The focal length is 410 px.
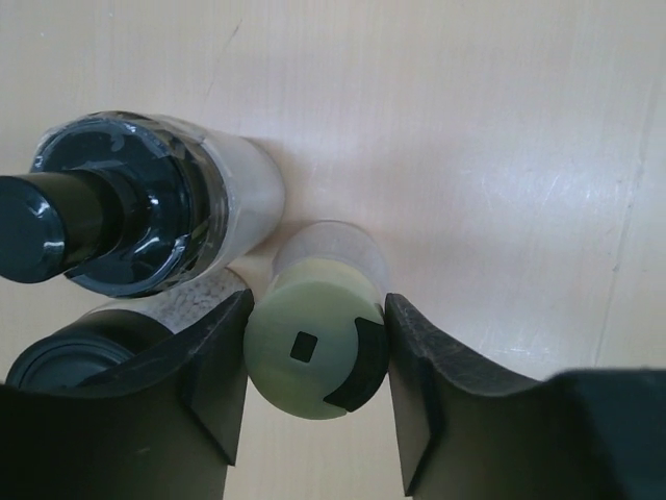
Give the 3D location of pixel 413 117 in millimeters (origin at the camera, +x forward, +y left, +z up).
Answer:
(213, -41, 73)

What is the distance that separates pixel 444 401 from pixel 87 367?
11.8cm

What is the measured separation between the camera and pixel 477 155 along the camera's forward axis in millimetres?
214

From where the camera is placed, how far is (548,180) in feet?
0.701

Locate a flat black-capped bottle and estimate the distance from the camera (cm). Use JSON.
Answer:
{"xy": [62, 359], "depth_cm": 13.2}

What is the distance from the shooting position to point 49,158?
0.119 m

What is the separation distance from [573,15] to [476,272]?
13.6 centimetres

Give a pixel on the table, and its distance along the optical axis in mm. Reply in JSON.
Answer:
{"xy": [500, 125], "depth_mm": 210}

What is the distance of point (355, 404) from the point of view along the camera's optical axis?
117mm

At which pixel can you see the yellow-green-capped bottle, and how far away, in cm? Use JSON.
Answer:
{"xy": [307, 355], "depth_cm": 11.6}

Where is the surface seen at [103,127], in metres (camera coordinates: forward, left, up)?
(0.116, 0.067, 0.037)

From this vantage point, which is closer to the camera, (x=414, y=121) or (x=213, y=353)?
(x=213, y=353)

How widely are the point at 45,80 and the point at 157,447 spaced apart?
242 millimetres

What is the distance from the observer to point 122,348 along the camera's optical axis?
12.9 centimetres

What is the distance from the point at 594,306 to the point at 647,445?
0.229 metres

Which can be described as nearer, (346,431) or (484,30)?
(484,30)

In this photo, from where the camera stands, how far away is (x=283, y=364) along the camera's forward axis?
11.7 centimetres

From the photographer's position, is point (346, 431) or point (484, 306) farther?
point (346, 431)

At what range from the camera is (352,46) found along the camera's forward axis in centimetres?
20.9

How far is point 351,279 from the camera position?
0.122 meters
